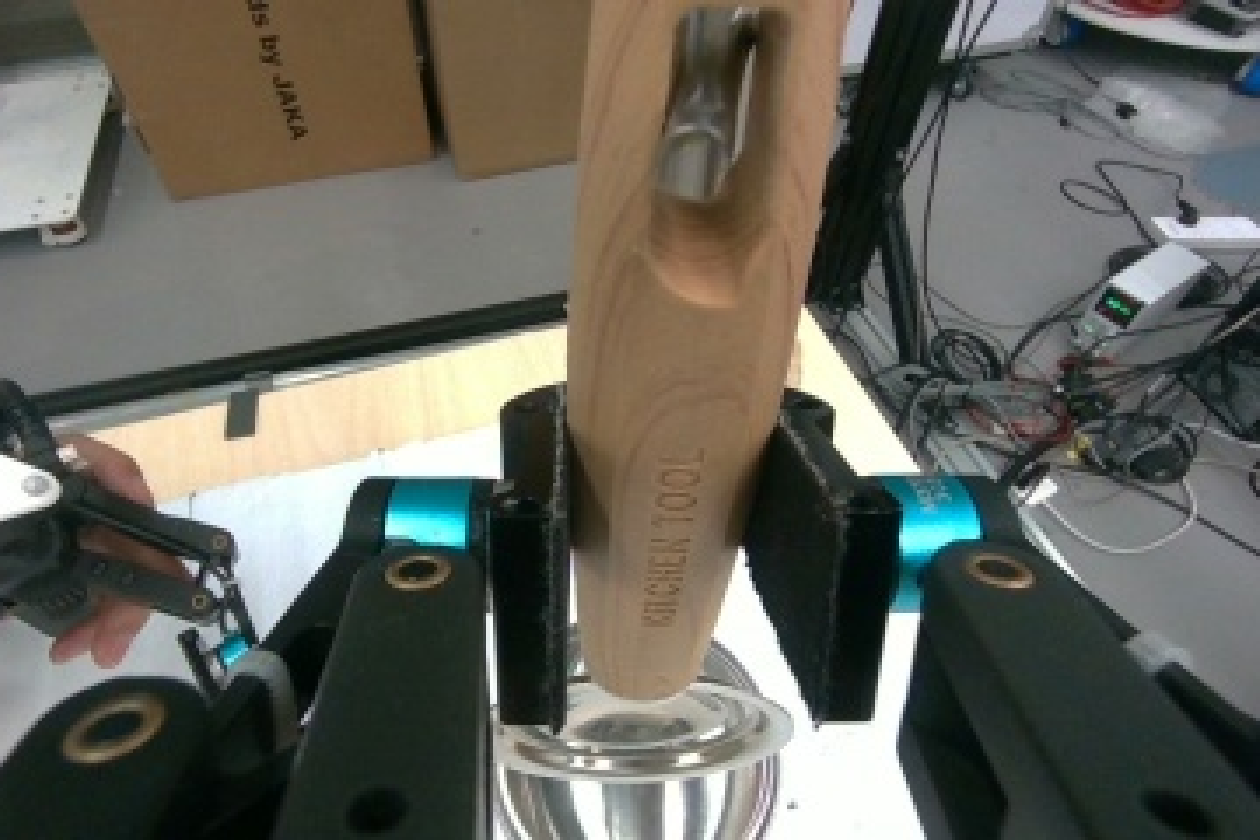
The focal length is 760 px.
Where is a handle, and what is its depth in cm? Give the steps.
Pixel: (691, 267)
Edge pixels: (573, 334), (789, 354)
Size in the image = √((789 − 573)² + (354 − 334)²) = 217 px
Real size ≈ 2.4 cm
Distance from the camera = focal length × real size ÷ size in the image = 760 × 2.4 ÷ 217 = 8.4 cm
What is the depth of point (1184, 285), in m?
1.36
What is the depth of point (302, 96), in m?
1.66
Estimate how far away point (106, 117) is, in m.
1.88
